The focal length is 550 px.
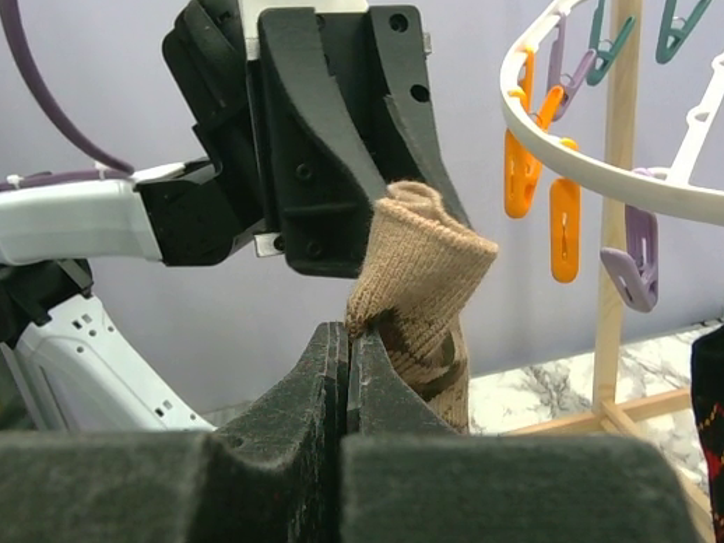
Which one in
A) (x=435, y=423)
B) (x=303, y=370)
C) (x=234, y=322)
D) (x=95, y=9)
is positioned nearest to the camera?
(x=435, y=423)

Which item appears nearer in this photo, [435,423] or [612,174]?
[435,423]

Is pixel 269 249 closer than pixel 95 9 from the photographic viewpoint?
Yes

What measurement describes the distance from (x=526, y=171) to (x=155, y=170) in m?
0.241

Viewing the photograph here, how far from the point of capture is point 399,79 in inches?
7.95

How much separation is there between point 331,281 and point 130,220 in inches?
16.84

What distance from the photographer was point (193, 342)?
77.3cm

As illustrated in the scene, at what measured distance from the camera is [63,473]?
32 millimetres

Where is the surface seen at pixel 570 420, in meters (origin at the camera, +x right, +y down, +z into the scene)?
(0.254, 0.181, 0.660)

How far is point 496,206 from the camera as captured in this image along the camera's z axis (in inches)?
29.89

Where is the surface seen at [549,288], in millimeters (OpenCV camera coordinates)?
(286, 26, 826)

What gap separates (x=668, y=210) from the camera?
23.8cm

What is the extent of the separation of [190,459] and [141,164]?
0.699 m

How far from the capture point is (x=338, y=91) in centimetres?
19.4

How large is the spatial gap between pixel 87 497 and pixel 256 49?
0.212m

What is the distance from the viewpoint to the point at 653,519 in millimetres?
29

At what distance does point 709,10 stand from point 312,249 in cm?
75.6

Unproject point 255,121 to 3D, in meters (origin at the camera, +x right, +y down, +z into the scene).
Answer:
(-0.044, -0.062, 0.227)

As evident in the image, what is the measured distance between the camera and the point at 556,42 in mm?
400

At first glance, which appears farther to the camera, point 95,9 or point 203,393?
point 203,393

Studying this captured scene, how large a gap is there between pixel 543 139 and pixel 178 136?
0.506m

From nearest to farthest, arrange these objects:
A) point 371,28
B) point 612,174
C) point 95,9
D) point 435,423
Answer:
point 435,423 < point 371,28 < point 612,174 < point 95,9

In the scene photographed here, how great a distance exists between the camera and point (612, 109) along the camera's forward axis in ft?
1.695
